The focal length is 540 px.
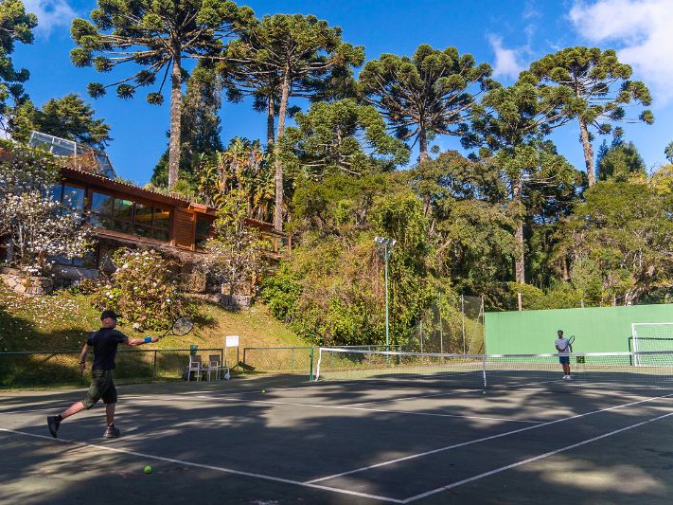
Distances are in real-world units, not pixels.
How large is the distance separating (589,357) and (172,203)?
26944mm

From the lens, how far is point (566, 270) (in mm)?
52254

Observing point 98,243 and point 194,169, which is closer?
point 98,243

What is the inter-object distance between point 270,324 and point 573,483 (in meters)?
25.5

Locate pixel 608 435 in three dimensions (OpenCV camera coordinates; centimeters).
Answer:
(422, 284, 860)

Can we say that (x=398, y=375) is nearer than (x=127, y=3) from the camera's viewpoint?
Yes

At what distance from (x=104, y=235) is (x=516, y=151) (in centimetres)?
3587

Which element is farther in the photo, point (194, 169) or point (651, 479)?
point (194, 169)

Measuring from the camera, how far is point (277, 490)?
5.27 meters

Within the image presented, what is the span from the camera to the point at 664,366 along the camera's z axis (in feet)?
93.1

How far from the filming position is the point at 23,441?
25.0ft

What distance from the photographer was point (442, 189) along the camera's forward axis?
136 ft

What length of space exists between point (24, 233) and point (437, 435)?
20.4 meters

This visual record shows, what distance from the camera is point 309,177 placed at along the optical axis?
41.2 m

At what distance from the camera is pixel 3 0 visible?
5491cm

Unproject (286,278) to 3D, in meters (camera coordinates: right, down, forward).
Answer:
(-3.00, 1.52, 32.39)

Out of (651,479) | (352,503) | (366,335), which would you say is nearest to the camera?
(352,503)

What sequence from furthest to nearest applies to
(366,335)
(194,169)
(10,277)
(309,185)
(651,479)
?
(194,169)
(309,185)
(366,335)
(10,277)
(651,479)

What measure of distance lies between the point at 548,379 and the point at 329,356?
9.14 metres

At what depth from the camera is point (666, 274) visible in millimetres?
43756

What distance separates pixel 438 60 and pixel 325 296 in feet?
94.4

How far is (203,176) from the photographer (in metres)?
44.0

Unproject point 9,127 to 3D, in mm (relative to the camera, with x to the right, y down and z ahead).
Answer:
(-30287, -11592, 49564)
